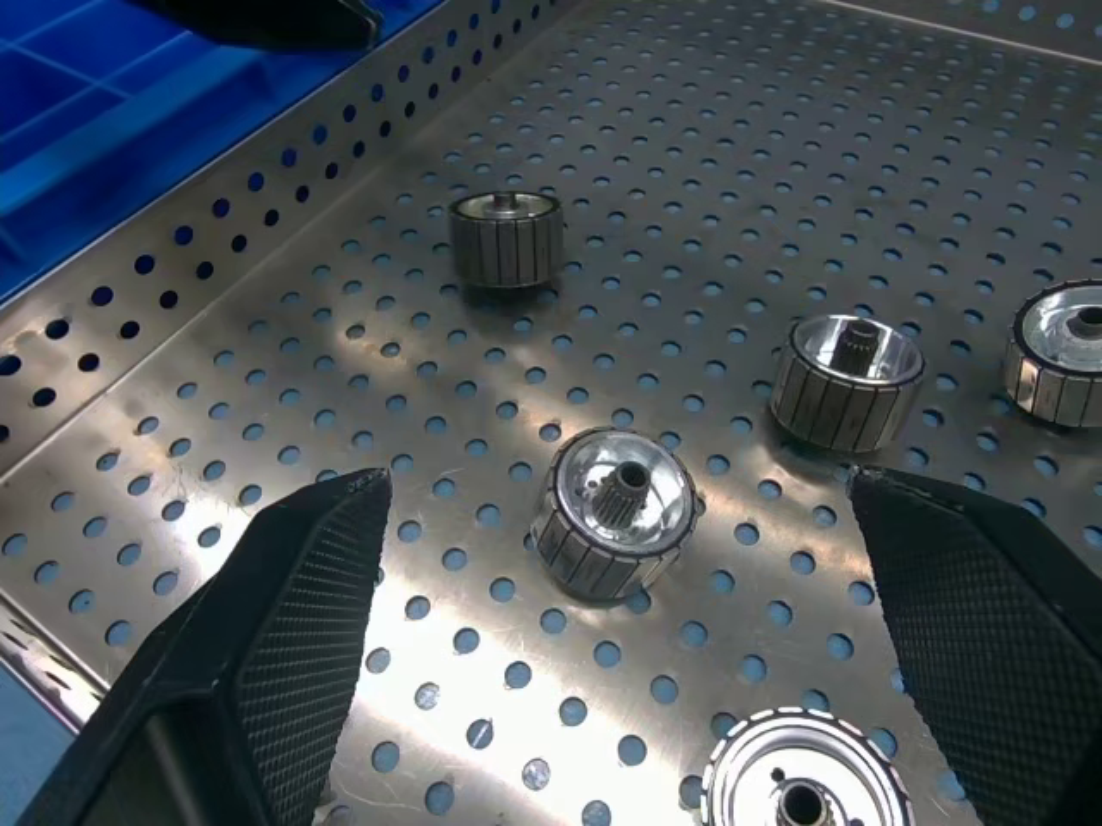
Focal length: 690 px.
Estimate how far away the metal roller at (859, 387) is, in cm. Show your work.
Physical size ≈ 3.7 cm
Endpoints: (780, 360), (910, 404)
Size in the image = √((910 - 780)² + (404 - 360)²) = 137 px
Depth = focal length × physical size / size in the image = 690 × 3.7 / 137 = 18.6 cm
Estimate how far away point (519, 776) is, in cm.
16.2
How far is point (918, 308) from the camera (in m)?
0.238
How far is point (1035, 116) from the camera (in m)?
0.296
